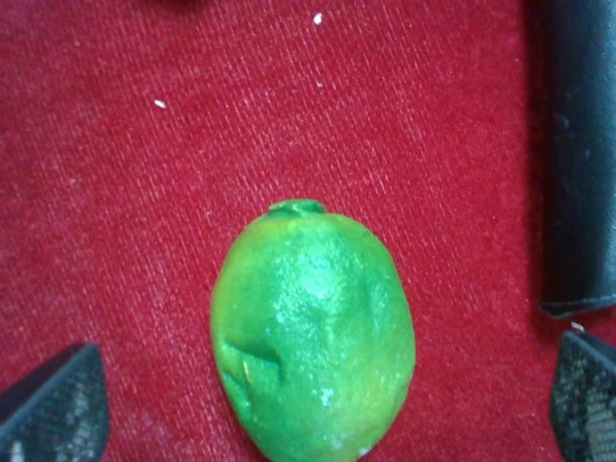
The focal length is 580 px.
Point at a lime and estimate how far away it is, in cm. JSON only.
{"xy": [313, 339], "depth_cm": 15.5}
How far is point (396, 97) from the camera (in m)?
0.23
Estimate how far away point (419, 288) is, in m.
0.22
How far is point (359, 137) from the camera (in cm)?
22.5
